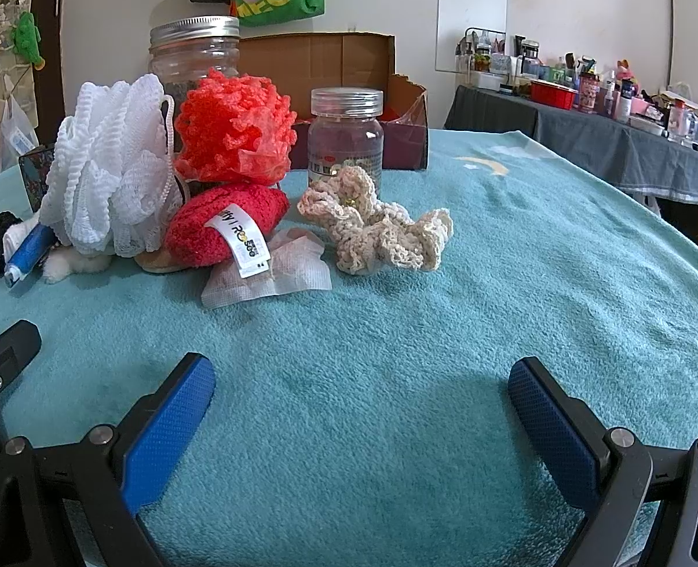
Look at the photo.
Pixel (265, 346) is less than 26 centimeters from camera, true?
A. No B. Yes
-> B. Yes
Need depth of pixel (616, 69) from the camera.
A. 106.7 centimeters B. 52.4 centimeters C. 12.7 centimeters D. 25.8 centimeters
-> A. 106.7 centimeters
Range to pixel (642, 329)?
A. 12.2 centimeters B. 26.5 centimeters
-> A. 12.2 centimeters
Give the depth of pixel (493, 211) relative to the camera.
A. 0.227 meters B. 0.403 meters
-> A. 0.227 meters
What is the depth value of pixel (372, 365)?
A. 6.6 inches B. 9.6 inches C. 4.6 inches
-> C. 4.6 inches
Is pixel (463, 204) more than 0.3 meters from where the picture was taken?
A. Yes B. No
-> B. No
